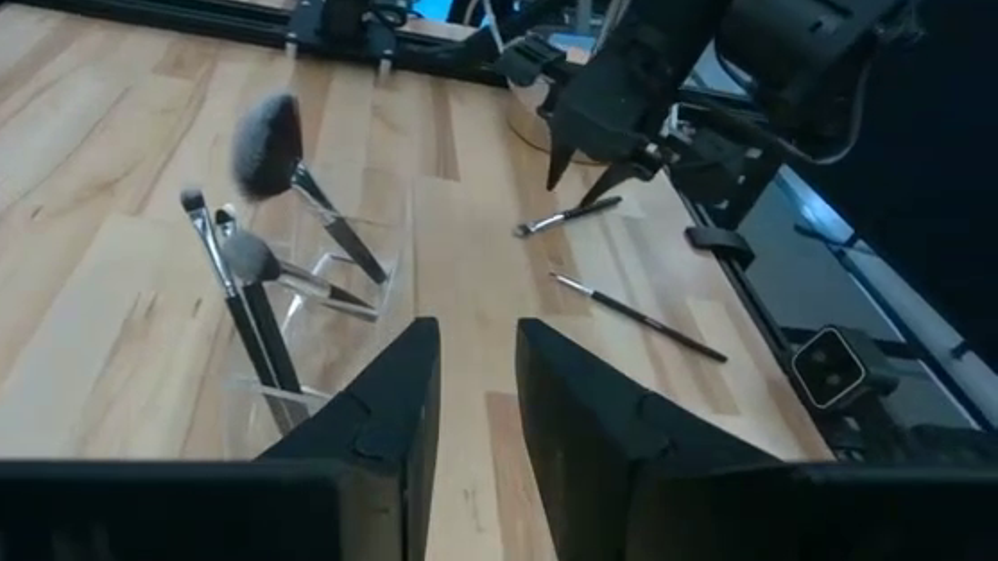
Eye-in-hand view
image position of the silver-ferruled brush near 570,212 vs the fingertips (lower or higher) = higher
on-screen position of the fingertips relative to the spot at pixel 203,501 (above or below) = above
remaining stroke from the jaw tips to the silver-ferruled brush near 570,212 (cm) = 41.3
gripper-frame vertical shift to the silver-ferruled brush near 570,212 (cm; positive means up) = -9.7
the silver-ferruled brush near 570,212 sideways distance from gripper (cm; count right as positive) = 11.8
